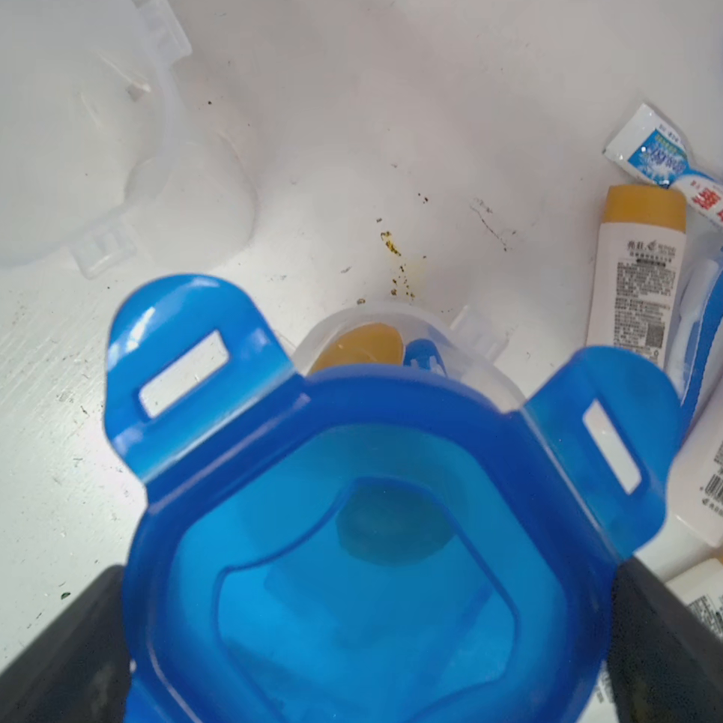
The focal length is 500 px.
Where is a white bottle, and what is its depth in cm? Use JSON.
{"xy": [641, 228], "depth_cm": 25.3}
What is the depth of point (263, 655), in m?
0.090
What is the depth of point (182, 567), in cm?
8.8
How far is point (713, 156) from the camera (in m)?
0.278
